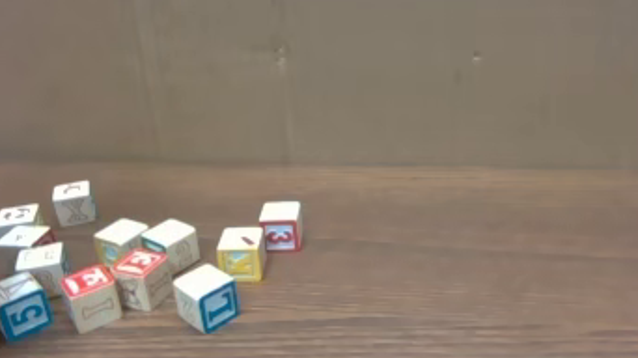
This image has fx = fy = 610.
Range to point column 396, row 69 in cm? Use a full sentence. Relative to the camera, point column 396, row 69 sits at a depth of 58.8 centimeters.
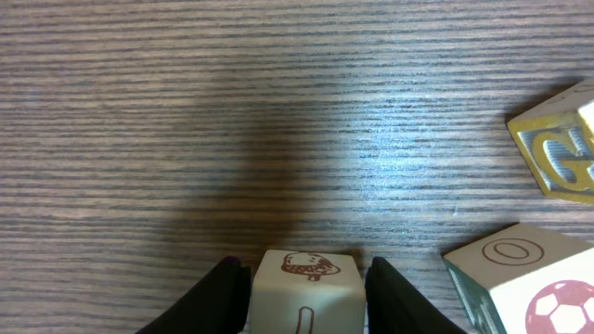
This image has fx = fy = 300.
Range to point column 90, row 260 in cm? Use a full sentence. Relative to the camera, point column 90, row 260 sits at a depth of 11.5 centimeters.
